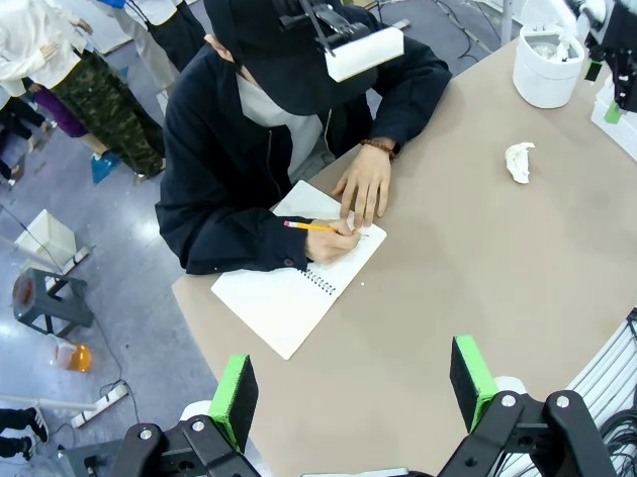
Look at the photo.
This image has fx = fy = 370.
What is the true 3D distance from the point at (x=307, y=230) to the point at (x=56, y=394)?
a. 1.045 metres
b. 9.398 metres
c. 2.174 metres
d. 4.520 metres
c

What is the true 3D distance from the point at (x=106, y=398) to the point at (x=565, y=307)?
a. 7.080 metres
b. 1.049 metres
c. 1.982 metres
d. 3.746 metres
c

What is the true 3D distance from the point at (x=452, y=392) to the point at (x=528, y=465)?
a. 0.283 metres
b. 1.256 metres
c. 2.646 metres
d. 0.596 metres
a

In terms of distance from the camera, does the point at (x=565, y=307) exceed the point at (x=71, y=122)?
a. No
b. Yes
a

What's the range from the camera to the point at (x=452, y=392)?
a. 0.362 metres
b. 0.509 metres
b

